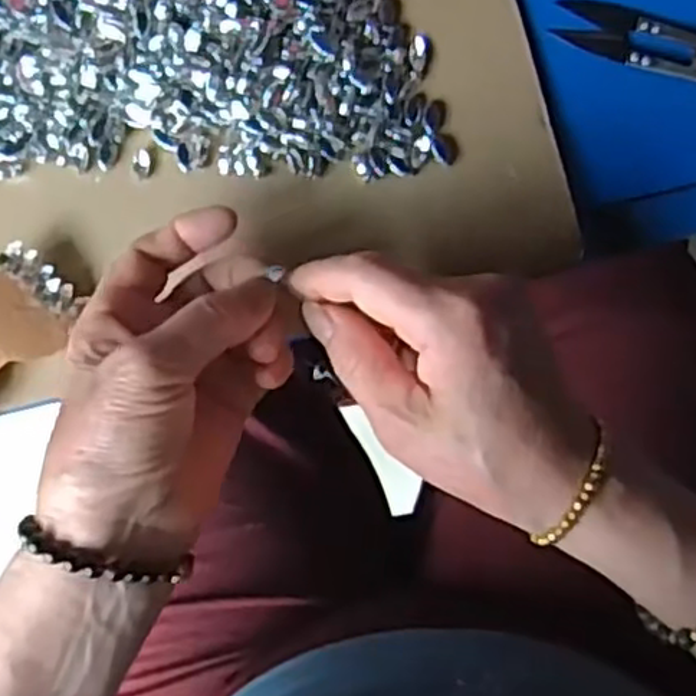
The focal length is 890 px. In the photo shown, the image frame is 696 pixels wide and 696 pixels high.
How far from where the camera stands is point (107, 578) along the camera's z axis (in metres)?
0.30

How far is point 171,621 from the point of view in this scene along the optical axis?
0.47 m

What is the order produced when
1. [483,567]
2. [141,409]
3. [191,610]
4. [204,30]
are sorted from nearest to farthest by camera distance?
[141,409] < [204,30] < [191,610] < [483,567]

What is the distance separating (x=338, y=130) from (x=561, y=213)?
102mm

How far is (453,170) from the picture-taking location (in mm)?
378

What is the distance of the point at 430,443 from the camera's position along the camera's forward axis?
0.993 feet

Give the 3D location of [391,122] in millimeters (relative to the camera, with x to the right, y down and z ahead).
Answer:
(19, -97, 375)

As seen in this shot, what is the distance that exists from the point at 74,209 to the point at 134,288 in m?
0.07

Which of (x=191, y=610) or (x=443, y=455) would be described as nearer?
(x=443, y=455)

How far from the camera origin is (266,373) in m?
0.33

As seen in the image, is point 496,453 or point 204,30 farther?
point 204,30

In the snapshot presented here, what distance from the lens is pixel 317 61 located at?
0.37 metres

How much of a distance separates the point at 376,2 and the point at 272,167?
0.09 metres

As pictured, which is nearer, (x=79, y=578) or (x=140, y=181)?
(x=79, y=578)

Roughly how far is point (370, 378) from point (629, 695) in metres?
0.23

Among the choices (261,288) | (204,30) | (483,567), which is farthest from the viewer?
(483,567)

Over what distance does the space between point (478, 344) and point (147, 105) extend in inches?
7.20

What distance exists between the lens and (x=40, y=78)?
37.7 centimetres

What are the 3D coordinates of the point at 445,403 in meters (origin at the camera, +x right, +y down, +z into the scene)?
(0.032, 0.018, 0.297)

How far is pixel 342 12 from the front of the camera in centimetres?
37.2

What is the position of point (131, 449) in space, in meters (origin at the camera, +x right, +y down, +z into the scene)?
(-0.067, 0.031, 0.289)

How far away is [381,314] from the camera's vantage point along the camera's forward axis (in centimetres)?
30.5

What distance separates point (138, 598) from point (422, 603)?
0.27 meters
